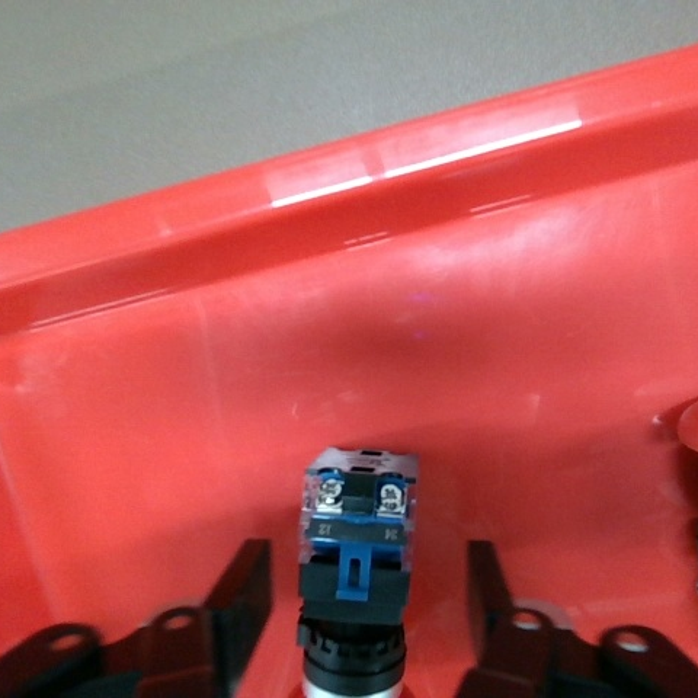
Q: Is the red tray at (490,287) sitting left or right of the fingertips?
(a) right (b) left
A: (a) right
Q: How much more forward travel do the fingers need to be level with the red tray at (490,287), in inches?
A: 0.3 in.
